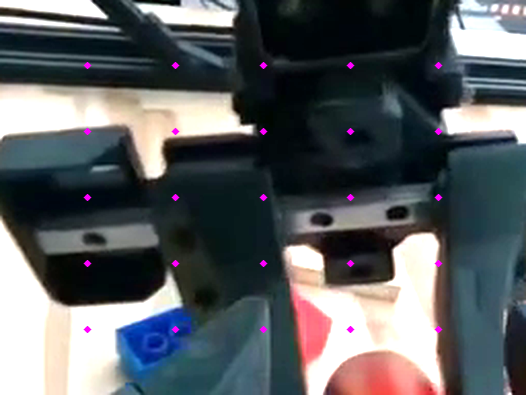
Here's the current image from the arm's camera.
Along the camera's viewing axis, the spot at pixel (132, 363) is thirty-six centimetres out.
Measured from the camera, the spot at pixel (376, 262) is twenty centimetres away.
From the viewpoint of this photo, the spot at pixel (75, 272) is twenty centimetres away.
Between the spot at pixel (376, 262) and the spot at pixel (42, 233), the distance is nine centimetres.
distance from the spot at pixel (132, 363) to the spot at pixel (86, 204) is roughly twenty centimetres
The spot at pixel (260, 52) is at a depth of seventeen centimetres.
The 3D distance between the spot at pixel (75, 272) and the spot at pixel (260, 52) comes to nine centimetres.
